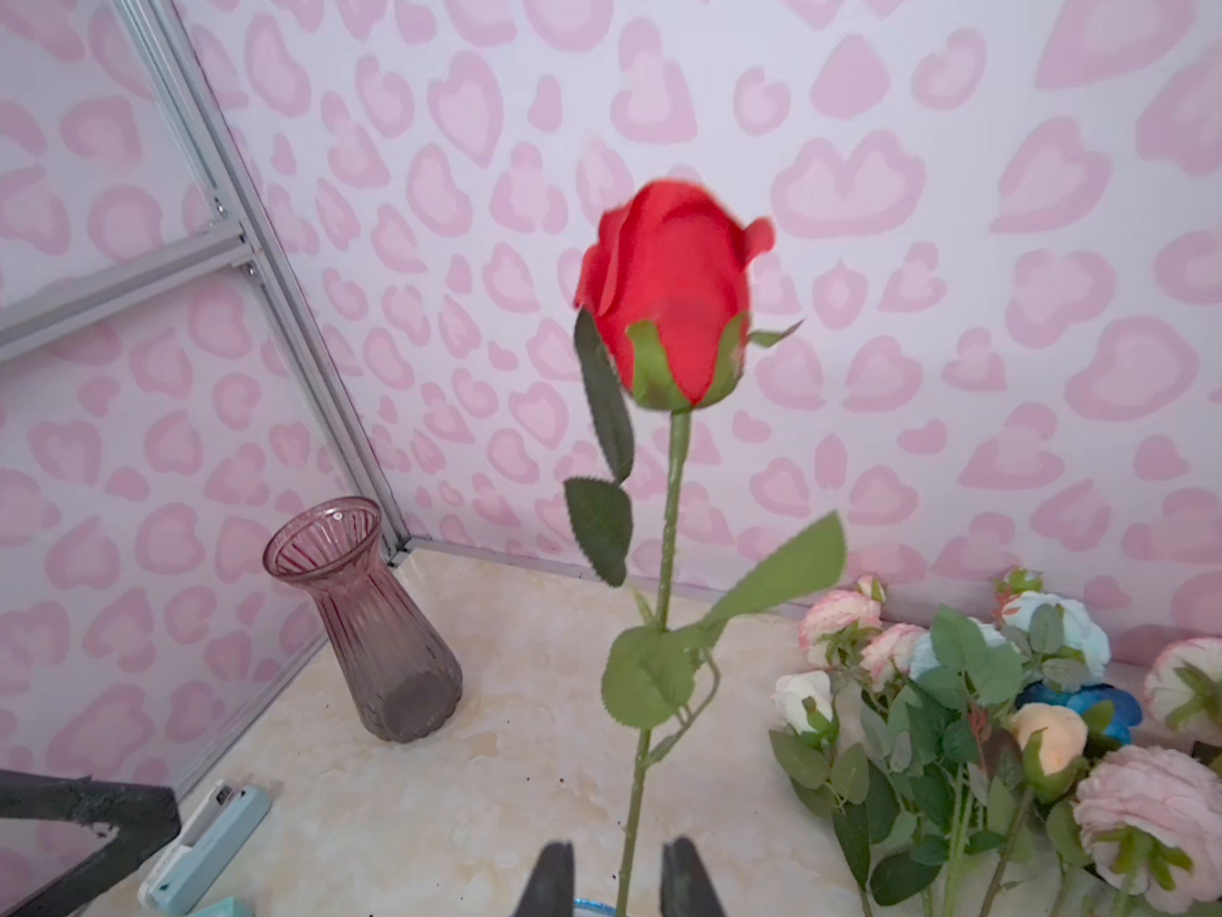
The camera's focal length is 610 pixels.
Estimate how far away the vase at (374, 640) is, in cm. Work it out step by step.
Real size ≈ 22.7 cm
Edge pixels: (307, 509), (423, 736)
Size in the image = √((423 − 307)² + (736 − 509)²) = 255 px
Distance from the camera = focal length × real size / size in the image = 610 × 22.7 / 255 = 54.3 cm
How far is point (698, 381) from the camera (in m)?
0.184
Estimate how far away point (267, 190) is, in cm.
64.1
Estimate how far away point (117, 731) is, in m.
0.620
